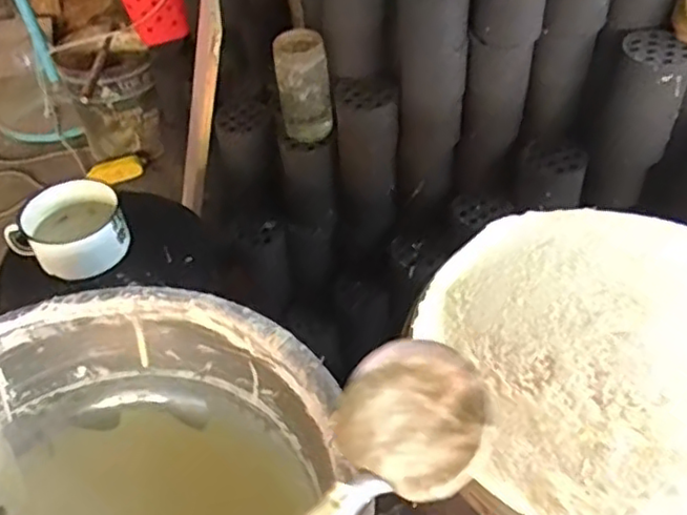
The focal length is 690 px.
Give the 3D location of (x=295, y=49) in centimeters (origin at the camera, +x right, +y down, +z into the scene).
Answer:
(-7.5, -32.5, 107.6)

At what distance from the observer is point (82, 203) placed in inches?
42.71

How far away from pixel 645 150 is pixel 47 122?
6.054 ft

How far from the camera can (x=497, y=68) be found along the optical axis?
1.03 meters

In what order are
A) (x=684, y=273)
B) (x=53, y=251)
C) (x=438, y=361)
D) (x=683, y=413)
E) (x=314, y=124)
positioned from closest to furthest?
(x=438, y=361) < (x=683, y=413) < (x=684, y=273) < (x=53, y=251) < (x=314, y=124)

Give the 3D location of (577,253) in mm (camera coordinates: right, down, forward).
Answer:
(233, -4, 684)

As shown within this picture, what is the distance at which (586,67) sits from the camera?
1.04 m

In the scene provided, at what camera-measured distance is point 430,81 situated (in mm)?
1060

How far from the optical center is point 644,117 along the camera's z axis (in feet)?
3.26

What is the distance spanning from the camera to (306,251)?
4.170 ft

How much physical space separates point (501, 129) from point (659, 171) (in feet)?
0.86

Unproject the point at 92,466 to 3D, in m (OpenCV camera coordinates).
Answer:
(-0.331, 0.276, 0.908)

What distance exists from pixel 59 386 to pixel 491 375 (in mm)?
595

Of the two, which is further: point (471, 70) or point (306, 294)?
point (306, 294)

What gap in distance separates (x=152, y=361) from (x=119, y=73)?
1.25 m

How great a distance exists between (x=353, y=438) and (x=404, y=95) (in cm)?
76.2

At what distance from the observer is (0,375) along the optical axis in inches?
33.55

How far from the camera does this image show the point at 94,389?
91.8 centimetres

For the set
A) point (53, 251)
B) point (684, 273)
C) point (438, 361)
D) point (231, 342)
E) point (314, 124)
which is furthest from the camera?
point (314, 124)

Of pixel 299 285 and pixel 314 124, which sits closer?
pixel 314 124

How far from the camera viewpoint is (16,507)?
2.844 feet

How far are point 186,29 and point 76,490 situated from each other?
1.37 m

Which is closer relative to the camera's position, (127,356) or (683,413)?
(683,413)
